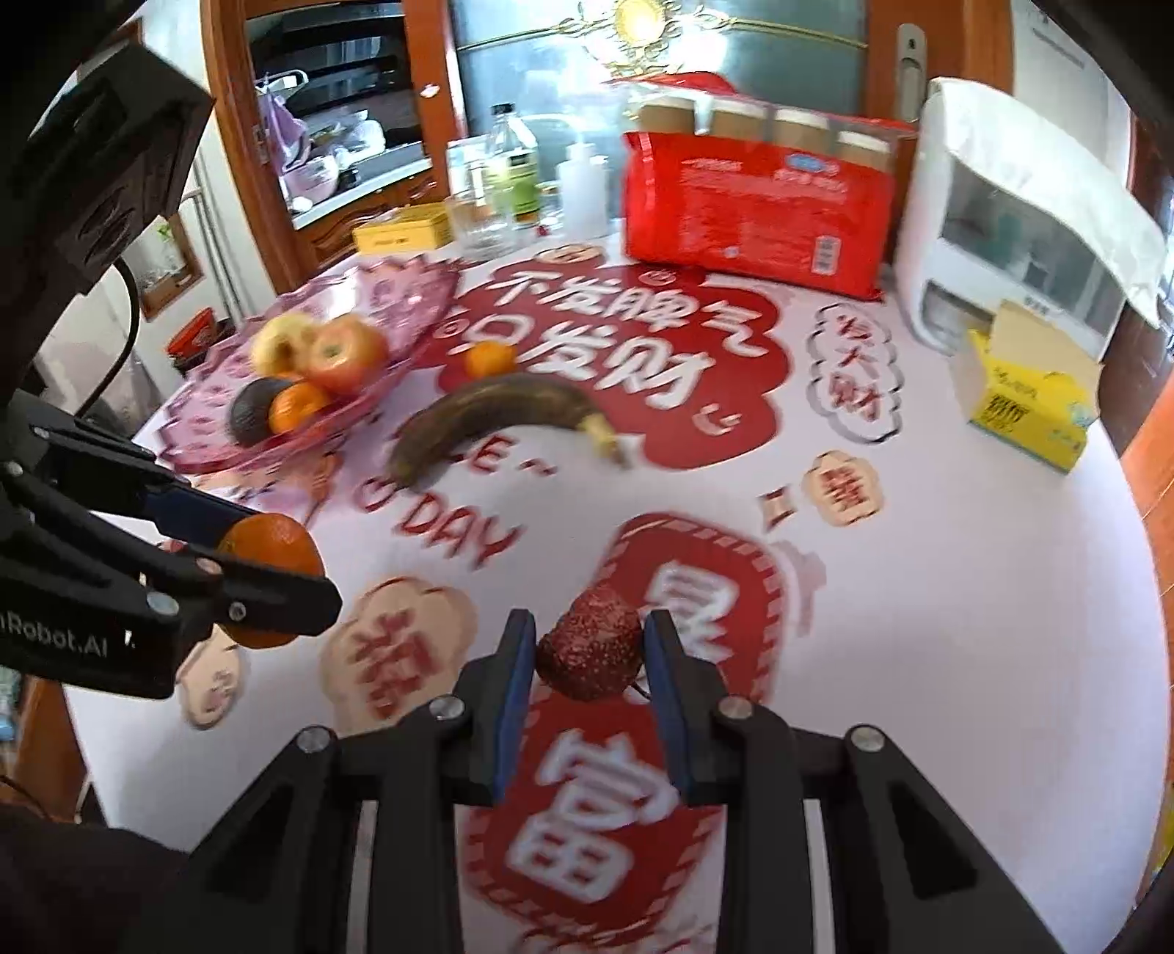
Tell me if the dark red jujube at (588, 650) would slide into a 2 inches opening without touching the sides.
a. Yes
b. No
a
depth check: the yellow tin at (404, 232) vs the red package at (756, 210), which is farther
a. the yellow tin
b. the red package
a
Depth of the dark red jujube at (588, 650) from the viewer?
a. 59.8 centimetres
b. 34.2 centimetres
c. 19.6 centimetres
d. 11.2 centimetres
d
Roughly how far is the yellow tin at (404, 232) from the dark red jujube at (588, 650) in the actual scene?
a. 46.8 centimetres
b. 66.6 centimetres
b
